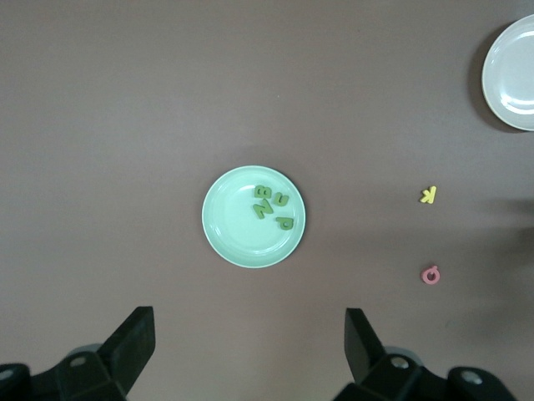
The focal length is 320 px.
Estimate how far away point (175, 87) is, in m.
0.620
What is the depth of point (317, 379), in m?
0.687
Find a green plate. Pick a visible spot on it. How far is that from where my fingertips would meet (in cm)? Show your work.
Where the fingertips would meet: at (249, 326), depth ≈ 16.4 cm
Green plate: at (254, 237), depth ≈ 64.9 cm
Ahead = object depth − fingertip depth = 64.9 − 16.4 = 48.5 cm
Right of the fingertips ≈ -1.9 cm
Down from the fingertips ≈ 0.5 cm
Total distance = √(ahead² + right² + down²) = √(48.5² + (-1.9)² + 0.5²) = 48.5 cm
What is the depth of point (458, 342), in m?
0.661
